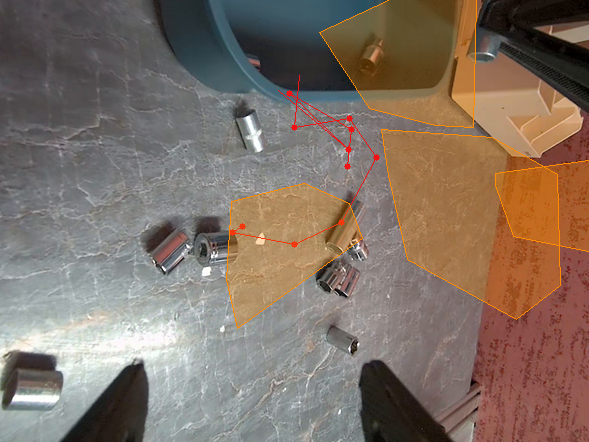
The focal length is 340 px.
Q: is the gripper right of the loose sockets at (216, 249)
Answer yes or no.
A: Yes.
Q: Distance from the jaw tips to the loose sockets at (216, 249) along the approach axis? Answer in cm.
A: 10.2 centimetres.
